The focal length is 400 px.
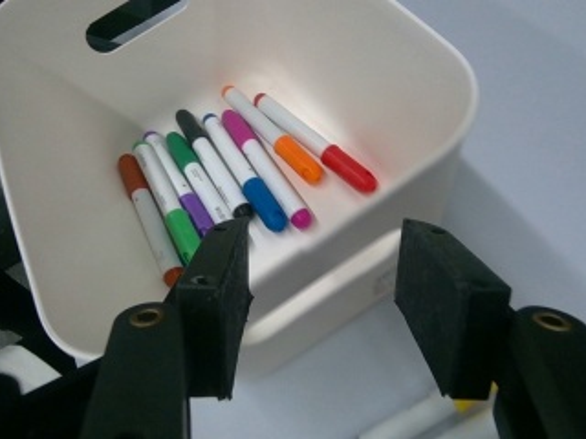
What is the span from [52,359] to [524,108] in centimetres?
47.9

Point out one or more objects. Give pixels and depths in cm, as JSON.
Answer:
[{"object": "markers", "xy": [246, 172], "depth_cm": 30.3}, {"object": "bin", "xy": [447, 83], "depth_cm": 15.8}]

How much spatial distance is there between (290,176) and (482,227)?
0.141 m

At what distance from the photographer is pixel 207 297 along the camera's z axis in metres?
0.073

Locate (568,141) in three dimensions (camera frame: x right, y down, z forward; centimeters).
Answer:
(19.4, -5.5, 28.2)

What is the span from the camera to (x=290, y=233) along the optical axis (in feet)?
0.949

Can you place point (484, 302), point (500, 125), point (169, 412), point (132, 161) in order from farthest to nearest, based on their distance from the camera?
1. point (132, 161)
2. point (500, 125)
3. point (484, 302)
4. point (169, 412)

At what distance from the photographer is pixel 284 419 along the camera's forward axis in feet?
0.791

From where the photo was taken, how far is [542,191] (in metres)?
0.270

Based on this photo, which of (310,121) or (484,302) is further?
(310,121)

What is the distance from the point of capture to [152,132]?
351mm

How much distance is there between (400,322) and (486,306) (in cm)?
19.0

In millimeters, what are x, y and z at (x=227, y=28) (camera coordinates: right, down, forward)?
(-54, -157, 325)

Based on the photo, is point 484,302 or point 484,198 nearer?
point 484,302

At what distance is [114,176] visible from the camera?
0.309 metres

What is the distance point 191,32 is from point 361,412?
0.302 meters

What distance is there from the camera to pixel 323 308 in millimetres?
194

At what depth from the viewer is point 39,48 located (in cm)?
26.5
